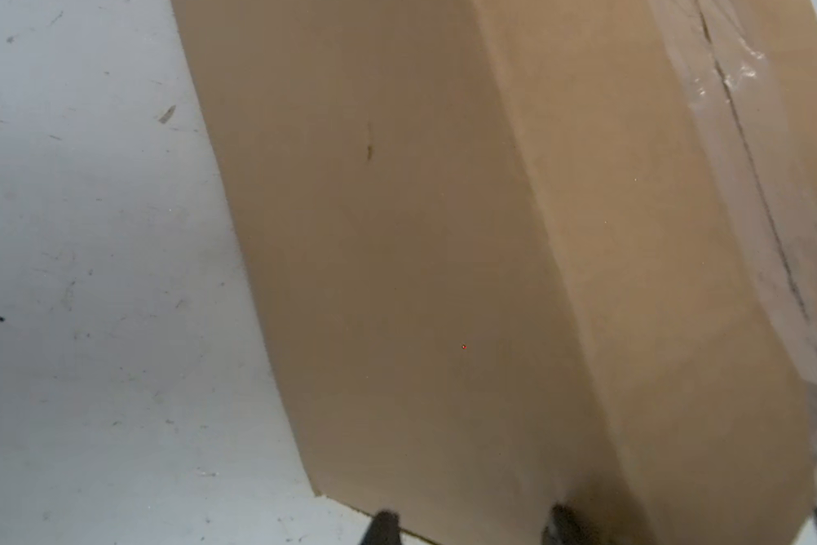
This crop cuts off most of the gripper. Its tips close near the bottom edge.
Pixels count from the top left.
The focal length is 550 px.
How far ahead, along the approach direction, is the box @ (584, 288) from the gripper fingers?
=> 8 millimetres
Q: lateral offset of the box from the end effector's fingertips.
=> right by 18 millimetres
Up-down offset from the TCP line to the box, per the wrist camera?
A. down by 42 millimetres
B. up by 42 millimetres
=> B.
